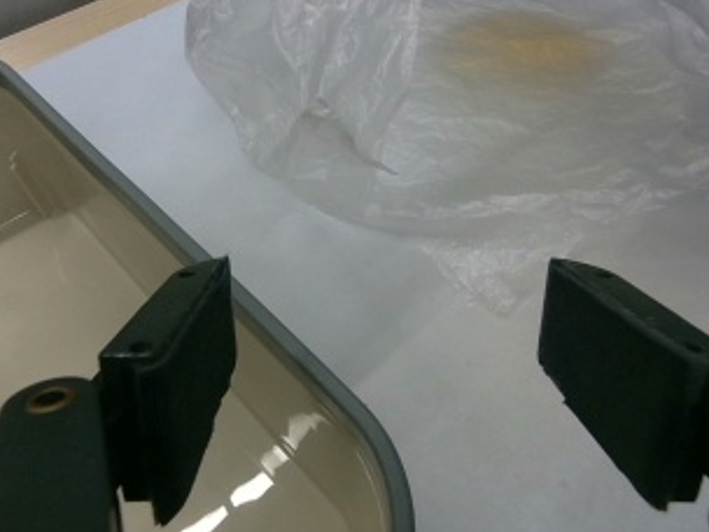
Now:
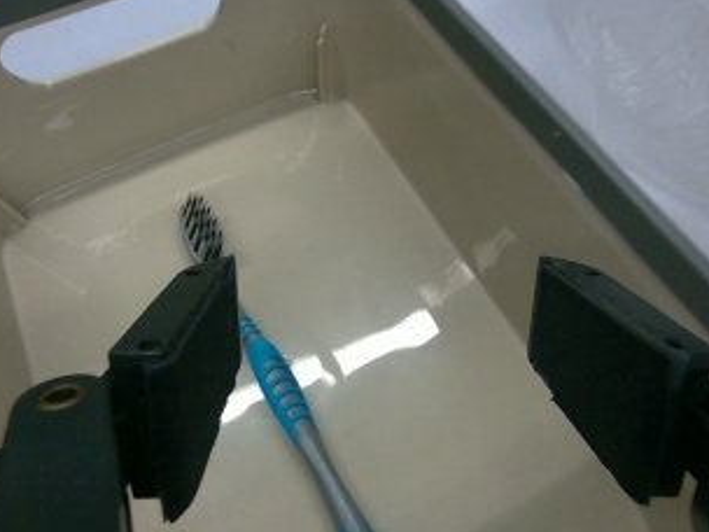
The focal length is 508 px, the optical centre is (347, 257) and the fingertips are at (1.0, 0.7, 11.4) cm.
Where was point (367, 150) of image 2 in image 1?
[92, 252]
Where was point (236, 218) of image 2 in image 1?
out of view
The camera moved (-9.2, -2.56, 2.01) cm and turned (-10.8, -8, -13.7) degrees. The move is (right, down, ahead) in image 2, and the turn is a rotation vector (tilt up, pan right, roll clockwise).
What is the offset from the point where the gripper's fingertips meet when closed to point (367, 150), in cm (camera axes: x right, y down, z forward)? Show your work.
In image 1: (92, 252)
Lens distortion: small
Corrected for the turn = (92, 252) rotated by (10.8, 8, 13.7) degrees = (188, 108)
Parallax in x = 188 − 367 = -179 px
Pixels from centre = 188 − 347 = -159 px
Depth = (focal length × move right − pixels from centre × move ahead) ÷ parallax = (508 × (-9.2) − (-159) × 2.01) ÷ (-179) = (-4673.6 − (-319.59)) ÷ (-179) = -4354.01 ÷ (-179) = 24.3 cm
Right of the camera = (x − centre x) × depth ÷ focal length = (367 − 347) × 24.3 ÷ 508 = 1.0 cm
Down from the camera = (y − centre y) × depth ÷ focal length = (150 − 257) × 24.3 ÷ 508 = -5.1 cm
From the fingertips = (right, down, depth) − fingertips = (1.0, -5.1, 24.3) − (1.0, 0.7, 11.4) = (0.0, -5.8, 12.9) cm
Would the fingertips close on that exact spot? no
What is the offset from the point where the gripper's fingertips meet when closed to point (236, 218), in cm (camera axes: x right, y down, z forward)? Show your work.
In image 1: out of view, so can't triangulate
Depth by eye ≈ 22.3 cm
Right of the camera = (x − centre x) × depth ÷ focal length = (236 − 347) × 22.3 ÷ 508 = -4.9 cm
Down from the camera = (y − centre y) × depth ÷ focal length = (218 − 257) × 22.3 ÷ 508 = -1.7 cm
From the fingertips = (right, down, depth) − fingertips = (-4.9, -1.7, 22.3) − (1.0, 0.7, 11.4) = (-5.9, -2.4, 10.9) cm
Would the fingertips close on that exact spot? no
